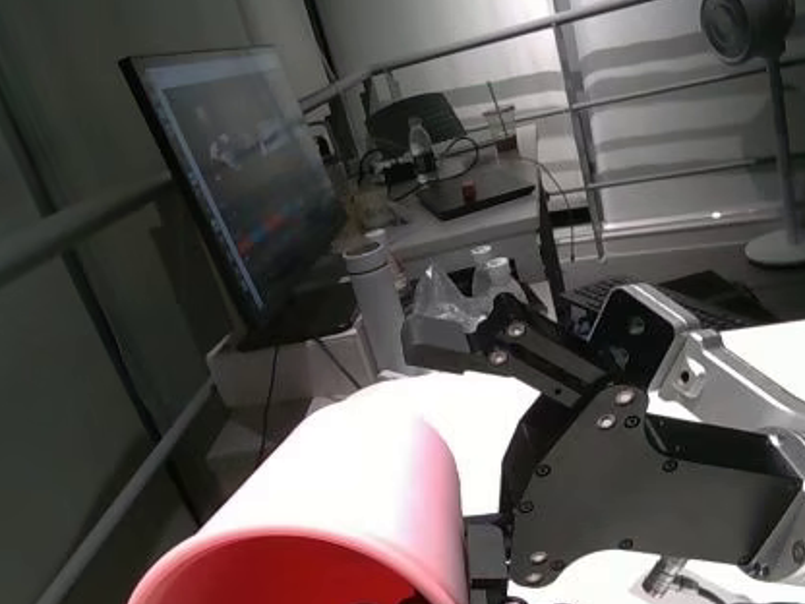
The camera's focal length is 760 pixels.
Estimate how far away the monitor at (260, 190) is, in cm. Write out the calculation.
Real size ≈ 36.0 cm
Endpoints: (194, 53), (301, 274)
Apparent size = √((301 - 194)² + (274 - 53)²) = 246 px
Distance from the camera = focal length × real size / apparent size = 760 × 36.0 / 246 = 111.2 cm
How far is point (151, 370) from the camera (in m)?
1.425
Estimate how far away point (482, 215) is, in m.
1.562
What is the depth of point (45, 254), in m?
0.921
